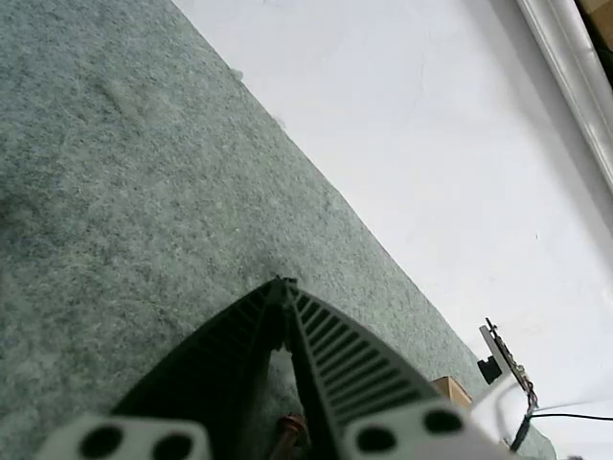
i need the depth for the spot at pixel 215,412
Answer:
0.083m
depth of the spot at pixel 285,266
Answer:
0.352m
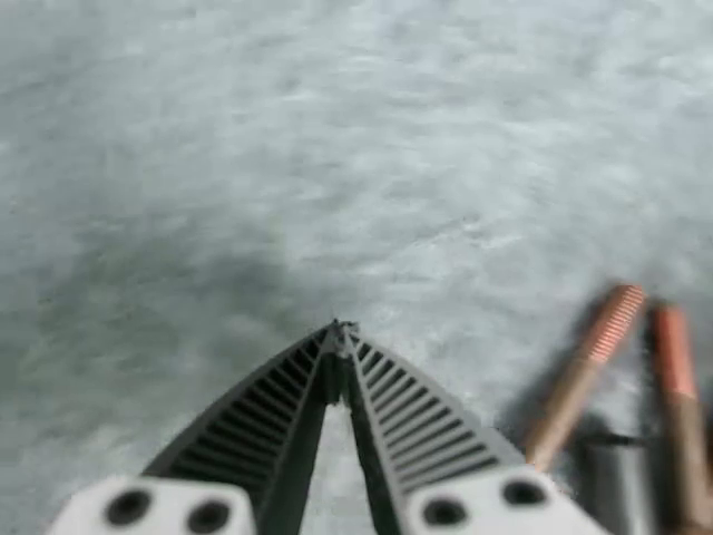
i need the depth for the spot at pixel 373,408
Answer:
0.099m
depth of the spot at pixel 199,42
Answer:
0.182m
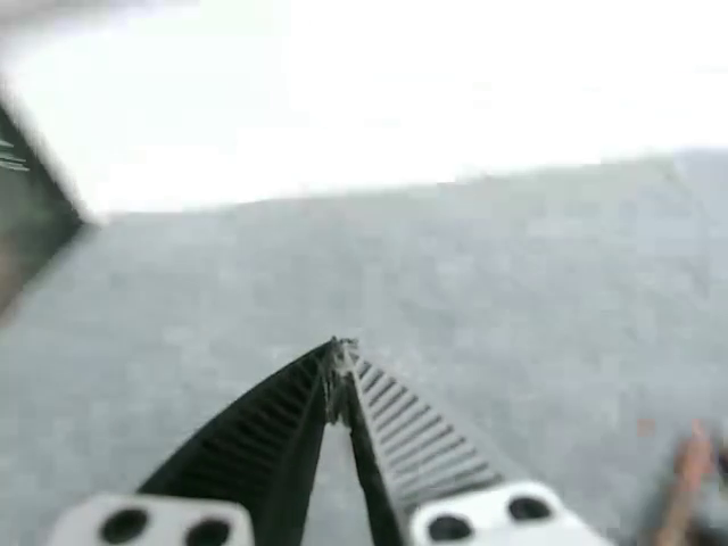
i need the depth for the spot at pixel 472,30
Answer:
0.451m
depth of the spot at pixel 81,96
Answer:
0.543m
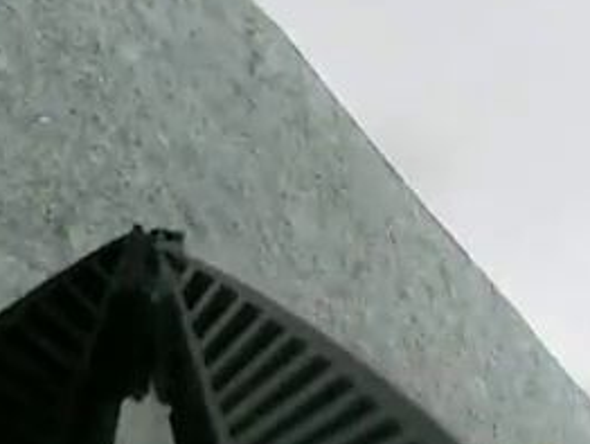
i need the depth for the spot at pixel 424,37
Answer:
0.516m
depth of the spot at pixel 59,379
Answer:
0.106m
